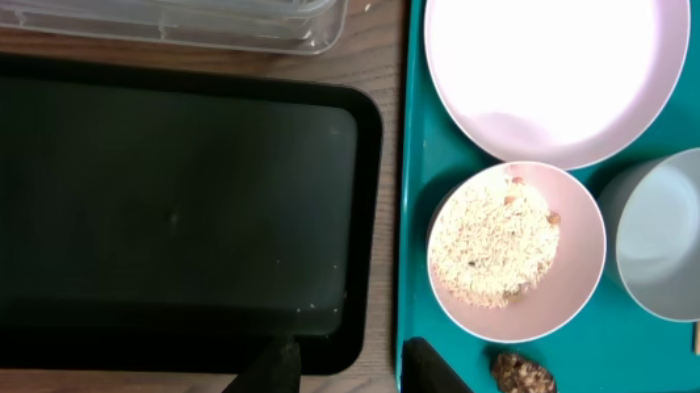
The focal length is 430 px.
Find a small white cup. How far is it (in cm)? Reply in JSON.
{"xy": [684, 204], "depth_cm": 32.7}
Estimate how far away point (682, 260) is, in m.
0.329
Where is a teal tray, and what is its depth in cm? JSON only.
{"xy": [632, 375], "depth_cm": 35.0}
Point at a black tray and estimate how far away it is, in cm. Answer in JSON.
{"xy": [156, 195], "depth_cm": 28.9}
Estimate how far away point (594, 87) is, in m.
0.306
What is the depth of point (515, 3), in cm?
29.3
